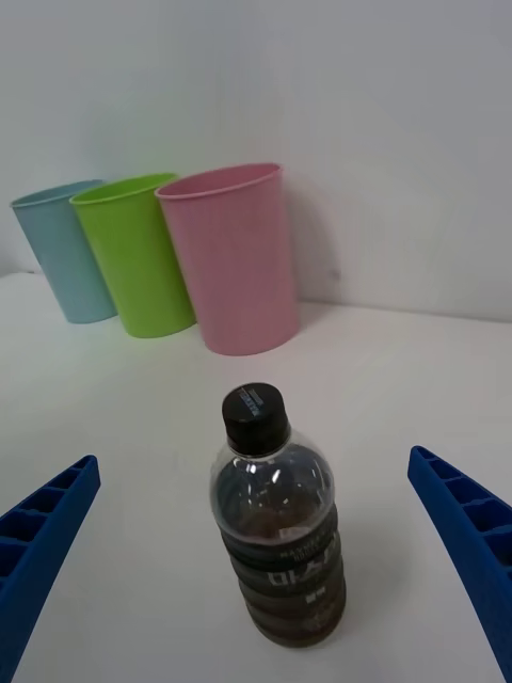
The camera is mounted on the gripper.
- distance from camera to the bottle? Reply in plain English.
- Somewhere near 205 millimetres.
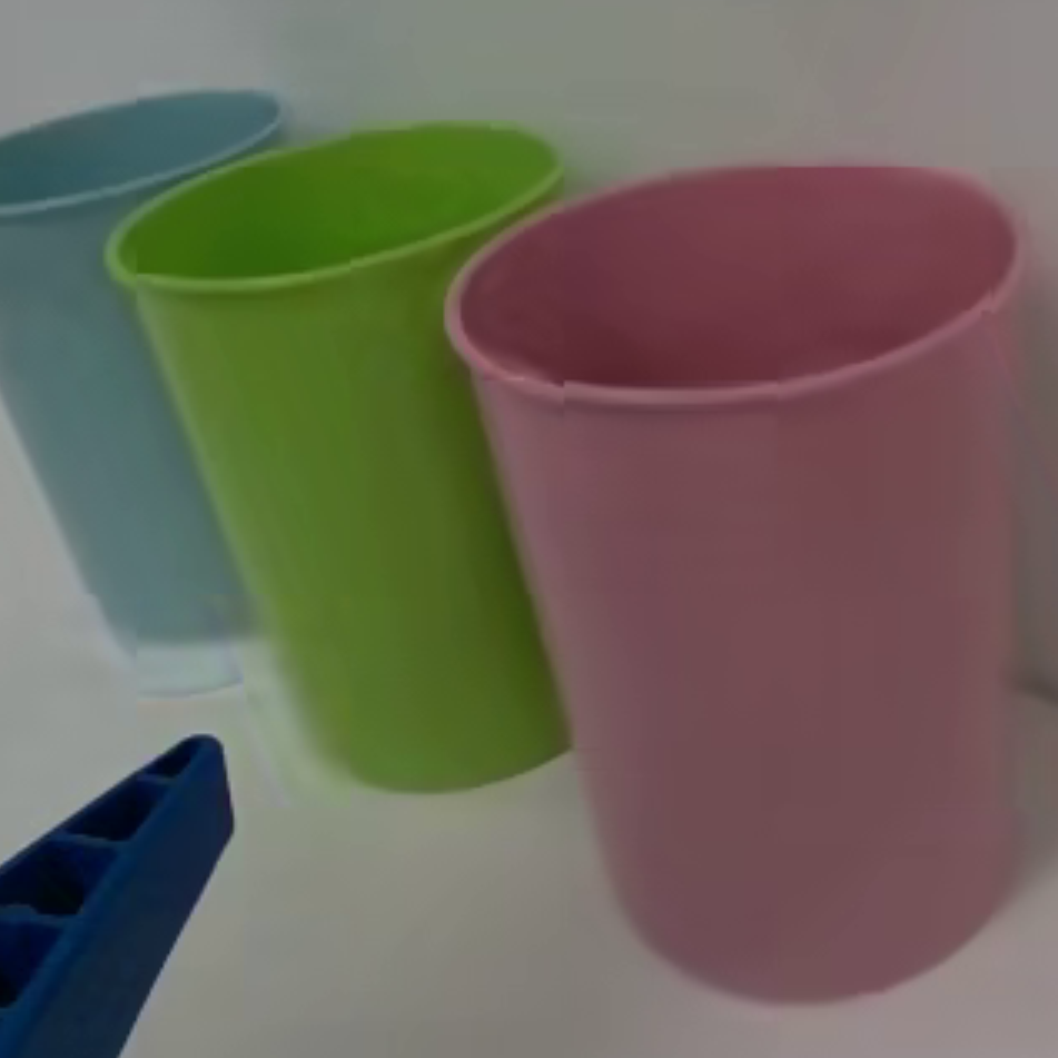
- distance from camera to the pink bin @ (759, 582)? Reply in plain English.
- Somewhere near 330 millimetres.
